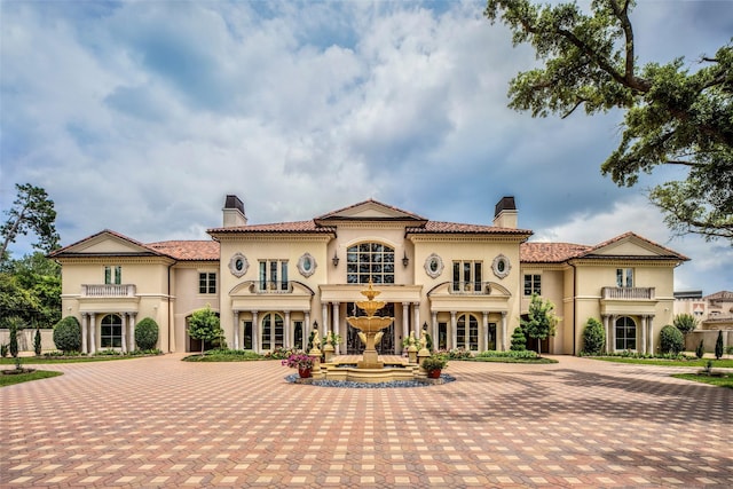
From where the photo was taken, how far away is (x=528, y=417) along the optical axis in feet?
32.3

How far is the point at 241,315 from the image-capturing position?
27.2 metres

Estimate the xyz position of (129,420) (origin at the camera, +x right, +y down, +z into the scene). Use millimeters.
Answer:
(-5513, 4112, 9539)

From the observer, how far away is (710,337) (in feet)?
108

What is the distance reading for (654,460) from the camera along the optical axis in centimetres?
691

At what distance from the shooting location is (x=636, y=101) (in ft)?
50.3

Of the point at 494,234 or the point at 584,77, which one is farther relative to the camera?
the point at 494,234

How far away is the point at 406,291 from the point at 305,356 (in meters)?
12.0

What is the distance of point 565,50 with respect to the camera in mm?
15016

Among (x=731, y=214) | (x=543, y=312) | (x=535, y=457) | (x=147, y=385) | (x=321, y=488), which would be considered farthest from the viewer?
(x=543, y=312)

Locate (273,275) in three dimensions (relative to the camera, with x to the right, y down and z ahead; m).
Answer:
(-6.27, 2.08, 27.47)

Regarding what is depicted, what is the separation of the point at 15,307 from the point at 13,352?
47.7ft

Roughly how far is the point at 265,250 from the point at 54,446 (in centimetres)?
2019

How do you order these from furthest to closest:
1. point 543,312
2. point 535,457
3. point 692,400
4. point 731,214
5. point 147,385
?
point 543,312 > point 731,214 > point 147,385 > point 692,400 > point 535,457

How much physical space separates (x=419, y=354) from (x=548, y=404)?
6.24 meters

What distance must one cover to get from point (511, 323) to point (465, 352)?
3997 mm

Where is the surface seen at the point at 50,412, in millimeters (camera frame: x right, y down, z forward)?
(-8054, 4298, 10445)

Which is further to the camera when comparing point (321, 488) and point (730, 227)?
point (730, 227)

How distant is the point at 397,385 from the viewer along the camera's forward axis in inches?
567

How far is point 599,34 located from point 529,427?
13.4 metres

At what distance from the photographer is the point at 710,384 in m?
15.2

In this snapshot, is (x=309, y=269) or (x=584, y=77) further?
(x=309, y=269)

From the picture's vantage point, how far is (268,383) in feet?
50.0
